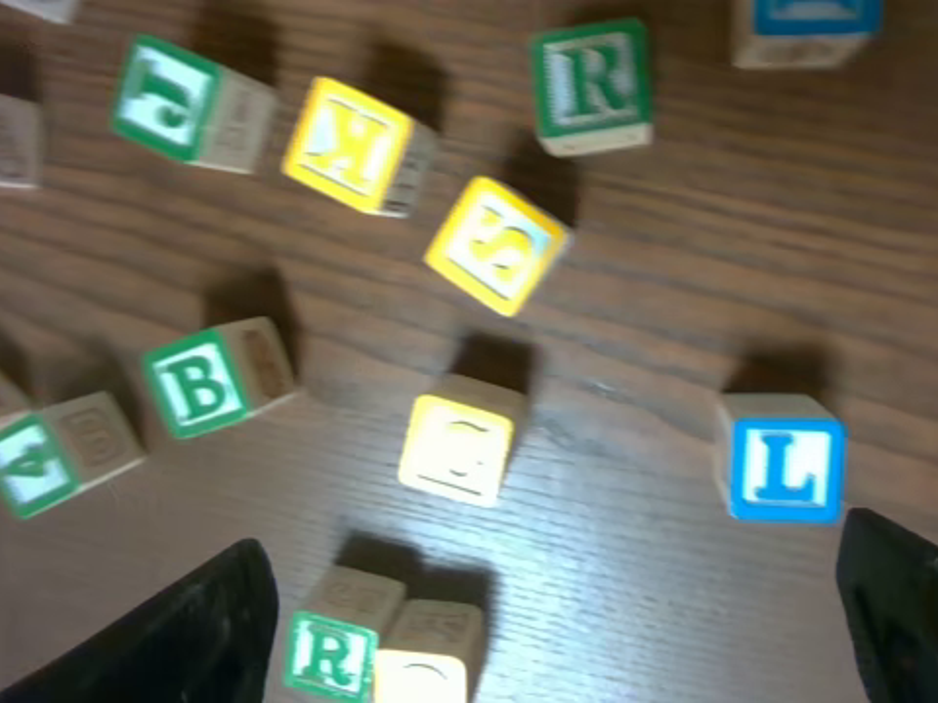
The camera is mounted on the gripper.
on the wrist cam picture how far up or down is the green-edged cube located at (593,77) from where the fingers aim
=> 67 mm up
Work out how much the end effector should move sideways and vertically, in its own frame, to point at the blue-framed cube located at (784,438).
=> 69 mm right; 25 mm down
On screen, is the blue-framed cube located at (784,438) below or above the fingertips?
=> Above
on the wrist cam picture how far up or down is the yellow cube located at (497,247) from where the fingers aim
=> 23 mm up
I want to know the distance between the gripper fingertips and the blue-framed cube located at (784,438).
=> Roughly 108 mm
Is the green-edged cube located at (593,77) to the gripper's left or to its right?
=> Right
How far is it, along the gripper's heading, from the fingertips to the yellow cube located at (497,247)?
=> Roughly 103 mm
